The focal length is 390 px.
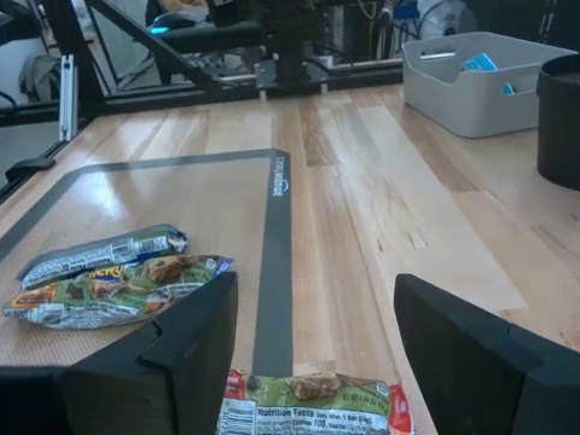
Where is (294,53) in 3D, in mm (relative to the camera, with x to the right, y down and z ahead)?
(7, -279, 669)

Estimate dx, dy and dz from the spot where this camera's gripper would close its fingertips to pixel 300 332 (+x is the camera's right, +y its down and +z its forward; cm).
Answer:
(-0.1, 5.8, 15.2)

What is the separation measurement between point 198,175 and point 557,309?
1.217ft

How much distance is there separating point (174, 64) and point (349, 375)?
2.121ft

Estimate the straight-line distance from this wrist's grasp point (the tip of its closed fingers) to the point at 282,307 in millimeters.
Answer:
178

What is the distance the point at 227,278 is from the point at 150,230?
25.2 cm

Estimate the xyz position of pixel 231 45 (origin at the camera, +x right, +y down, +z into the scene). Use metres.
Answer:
(-0.159, -0.464, 1.052)

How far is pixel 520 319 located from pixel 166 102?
647 millimetres

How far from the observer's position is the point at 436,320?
8.4cm

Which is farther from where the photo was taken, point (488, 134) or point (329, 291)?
point (488, 134)

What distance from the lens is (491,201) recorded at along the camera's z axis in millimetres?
373

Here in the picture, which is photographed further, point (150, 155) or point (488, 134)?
point (150, 155)

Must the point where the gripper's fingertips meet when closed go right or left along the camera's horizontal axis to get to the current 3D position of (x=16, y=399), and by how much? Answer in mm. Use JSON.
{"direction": "left", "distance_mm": 32}

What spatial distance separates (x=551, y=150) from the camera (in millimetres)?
375

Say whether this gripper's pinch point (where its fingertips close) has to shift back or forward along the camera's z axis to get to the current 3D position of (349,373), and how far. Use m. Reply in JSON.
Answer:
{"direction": "forward", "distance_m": 0.124}

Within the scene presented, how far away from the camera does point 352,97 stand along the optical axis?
26.39 inches

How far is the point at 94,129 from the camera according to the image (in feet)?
2.132

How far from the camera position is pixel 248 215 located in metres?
0.385

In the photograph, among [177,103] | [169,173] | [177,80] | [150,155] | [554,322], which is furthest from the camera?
[177,80]

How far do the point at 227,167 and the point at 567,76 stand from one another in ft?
1.207

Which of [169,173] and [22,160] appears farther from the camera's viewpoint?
[22,160]

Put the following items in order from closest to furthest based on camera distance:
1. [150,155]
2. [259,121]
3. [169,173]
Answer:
[169,173]
[150,155]
[259,121]

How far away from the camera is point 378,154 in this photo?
47.6 cm

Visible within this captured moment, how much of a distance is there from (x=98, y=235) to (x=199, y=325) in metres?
0.351

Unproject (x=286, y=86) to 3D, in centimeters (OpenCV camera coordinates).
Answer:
(-0.6, -22.9, 68.6)

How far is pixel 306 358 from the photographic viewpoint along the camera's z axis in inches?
9.63

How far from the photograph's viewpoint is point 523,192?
380 millimetres
